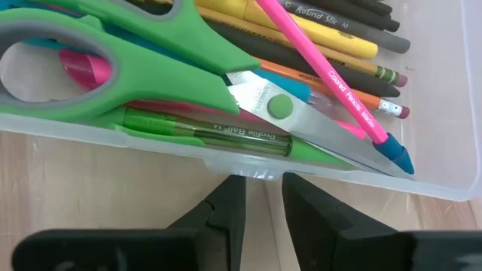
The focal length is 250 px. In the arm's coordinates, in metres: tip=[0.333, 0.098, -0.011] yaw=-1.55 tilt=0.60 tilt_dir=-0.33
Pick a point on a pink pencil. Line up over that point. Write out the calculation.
Pink pencil: pixel (324, 71)
Going straight down, the gripper lands at: (263, 179)
Error right in the picture: about 0.018 m
Error up in the picture: about 0.043 m
Picture right, in the arm's axes = (cos(yaw), sin(yaw)) = (cos(-1.55), sin(-1.55)) = (0.021, -1.000)
Picture up, in the arm's axes = (-sin(yaw), cos(yaw)) = (1.000, 0.021)
Move = error right * picture right + error up * picture up = 0.018 * (0.021, -1.000) + 0.043 * (1.000, 0.021) = (0.043, -0.017) m
Target = tip + move = (0.333, 0.098) + (0.043, -0.017) = (0.376, 0.081) m
Distance to move = sqrt(0.043^2 + (-0.017)^2) = 0.046 m
Lined up before moving (within 0.02 m)? 0.046 >= 0.02, so no
